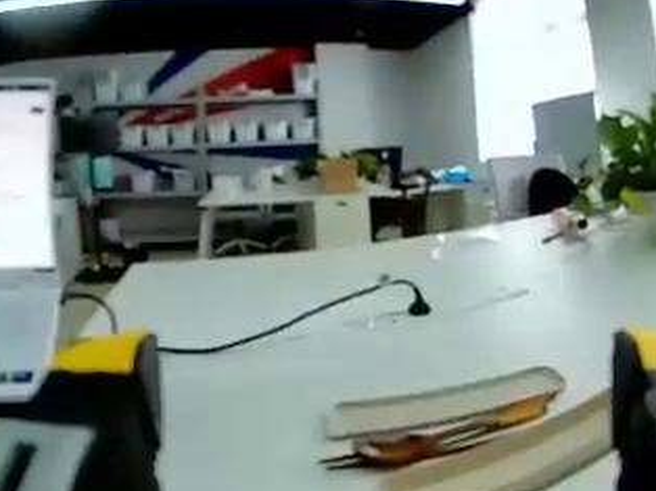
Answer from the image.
shallower of the spot at pixel (400,195) and the spot at pixel (471,51): the spot at pixel (400,195)
Distance (the spot at pixel (533,308), the spot at pixel (437,143)): 462 cm
the spot at pixel (339,195) range from camera: 301 cm
farther object (the spot at pixel (345,55) | the spot at pixel (533,308)): the spot at pixel (345,55)
measured distance the spot at pixel (345,55) to the spot at pixel (339,195): 278 cm
